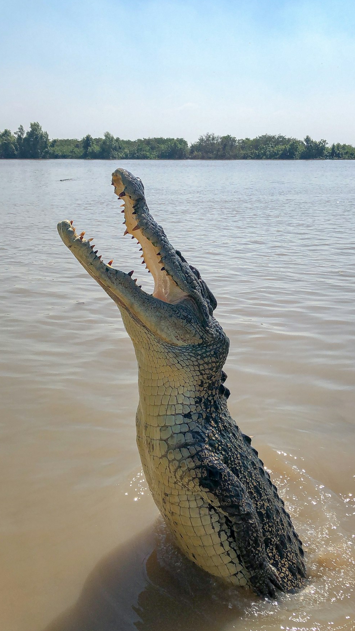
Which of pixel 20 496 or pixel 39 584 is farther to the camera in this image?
pixel 20 496

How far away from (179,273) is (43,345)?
112 inches

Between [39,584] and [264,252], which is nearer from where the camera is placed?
[39,584]

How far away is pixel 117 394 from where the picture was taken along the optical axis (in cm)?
415

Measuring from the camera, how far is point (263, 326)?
18.6ft

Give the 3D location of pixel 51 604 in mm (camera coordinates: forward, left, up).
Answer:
(2304, 613, -1407)

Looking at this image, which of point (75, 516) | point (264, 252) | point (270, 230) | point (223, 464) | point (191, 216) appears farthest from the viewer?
point (191, 216)

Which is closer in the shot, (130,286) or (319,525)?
(130,286)

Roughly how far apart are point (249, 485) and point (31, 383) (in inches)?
95.6

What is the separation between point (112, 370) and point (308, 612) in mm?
2697

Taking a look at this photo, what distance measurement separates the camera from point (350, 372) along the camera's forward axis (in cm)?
463

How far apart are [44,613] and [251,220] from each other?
12.9m

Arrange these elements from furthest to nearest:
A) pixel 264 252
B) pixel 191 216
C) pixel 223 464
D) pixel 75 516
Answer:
pixel 191 216
pixel 264 252
pixel 75 516
pixel 223 464

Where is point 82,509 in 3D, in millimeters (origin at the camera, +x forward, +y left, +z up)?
(2935, 587, -1199)

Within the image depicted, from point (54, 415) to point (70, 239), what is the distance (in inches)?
76.6

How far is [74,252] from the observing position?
230cm

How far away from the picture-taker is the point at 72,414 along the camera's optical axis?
12.5 ft

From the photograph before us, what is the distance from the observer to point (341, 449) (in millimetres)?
3730

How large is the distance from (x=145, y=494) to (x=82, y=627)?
40.0 inches

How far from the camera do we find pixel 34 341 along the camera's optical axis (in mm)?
4963

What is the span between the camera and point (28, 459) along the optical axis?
3.27 m

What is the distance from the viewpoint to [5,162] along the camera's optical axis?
66.0 m

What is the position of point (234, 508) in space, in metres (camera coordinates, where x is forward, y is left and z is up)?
(2.17, -0.26, -0.88)
